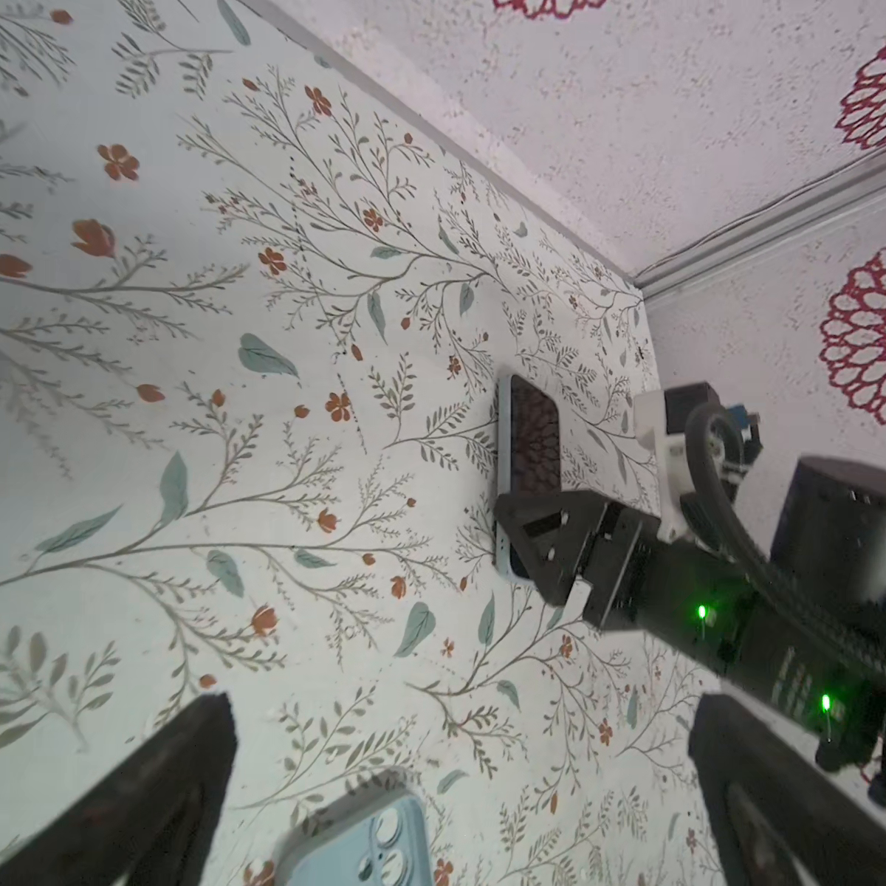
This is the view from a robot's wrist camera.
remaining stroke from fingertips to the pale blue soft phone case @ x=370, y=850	7 centimeters.
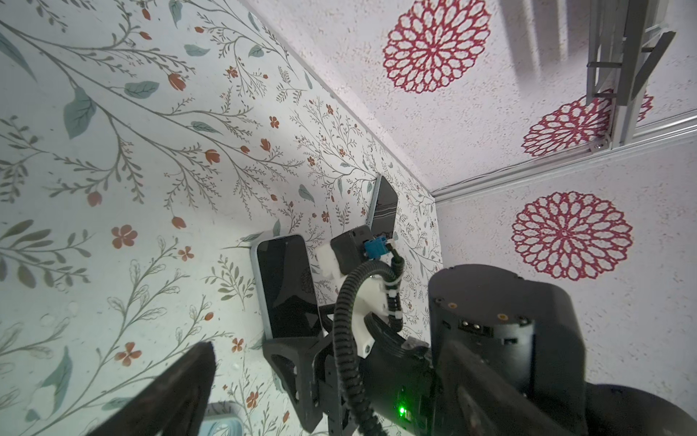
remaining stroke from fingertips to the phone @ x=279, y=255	17 centimeters.
